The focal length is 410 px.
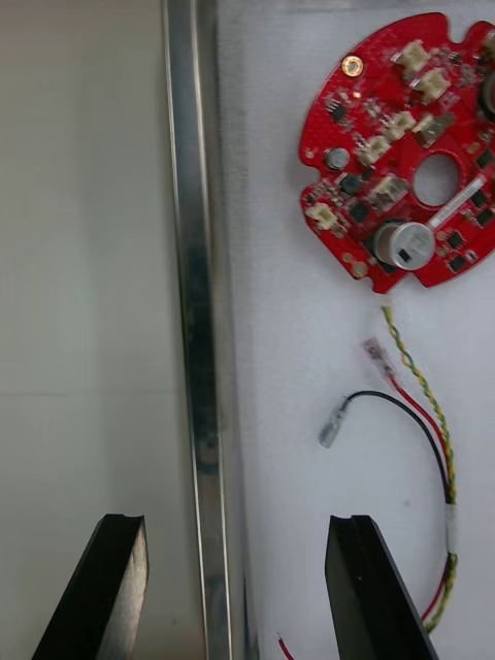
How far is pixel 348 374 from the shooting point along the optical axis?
0.169m

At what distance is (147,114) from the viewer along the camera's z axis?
0.155 metres

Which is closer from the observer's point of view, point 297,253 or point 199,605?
point 297,253

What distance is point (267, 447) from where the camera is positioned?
17.6 cm

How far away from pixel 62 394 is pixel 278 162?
0.436 feet

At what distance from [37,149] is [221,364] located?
0.111 meters

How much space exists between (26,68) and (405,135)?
144mm

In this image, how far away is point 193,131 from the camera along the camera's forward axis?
13.8 centimetres

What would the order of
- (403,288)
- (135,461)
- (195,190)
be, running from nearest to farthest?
1. (195,190)
2. (403,288)
3. (135,461)

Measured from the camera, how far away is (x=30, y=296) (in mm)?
170

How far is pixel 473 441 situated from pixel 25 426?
0.646ft

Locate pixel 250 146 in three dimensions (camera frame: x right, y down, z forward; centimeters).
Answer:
(0.4, -6.9, 15.3)

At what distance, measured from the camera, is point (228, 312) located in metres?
0.160

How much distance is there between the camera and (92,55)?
0.153 meters

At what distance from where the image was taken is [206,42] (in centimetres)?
13.9

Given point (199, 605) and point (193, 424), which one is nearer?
point (193, 424)

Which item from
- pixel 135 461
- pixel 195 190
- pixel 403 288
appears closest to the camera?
pixel 195 190

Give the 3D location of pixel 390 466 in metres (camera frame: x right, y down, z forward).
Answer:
(0.066, 0.060, 0.176)

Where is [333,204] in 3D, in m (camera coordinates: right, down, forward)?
(0.034, -0.045, 0.148)

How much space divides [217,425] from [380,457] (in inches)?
3.02

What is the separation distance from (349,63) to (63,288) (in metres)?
0.137

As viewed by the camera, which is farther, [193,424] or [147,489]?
[147,489]

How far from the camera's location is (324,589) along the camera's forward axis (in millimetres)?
190
